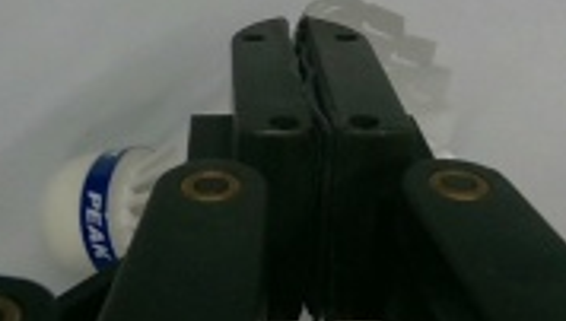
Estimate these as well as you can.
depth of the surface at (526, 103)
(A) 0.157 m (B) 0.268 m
(A)
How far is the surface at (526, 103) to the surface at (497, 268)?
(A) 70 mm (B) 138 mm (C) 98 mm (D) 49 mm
(C)
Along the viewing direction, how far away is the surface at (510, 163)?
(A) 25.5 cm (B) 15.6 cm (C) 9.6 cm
(B)
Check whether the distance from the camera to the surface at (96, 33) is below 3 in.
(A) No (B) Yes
(A)
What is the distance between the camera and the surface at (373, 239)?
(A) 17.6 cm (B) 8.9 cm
(B)
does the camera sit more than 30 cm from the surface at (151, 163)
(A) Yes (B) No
(B)
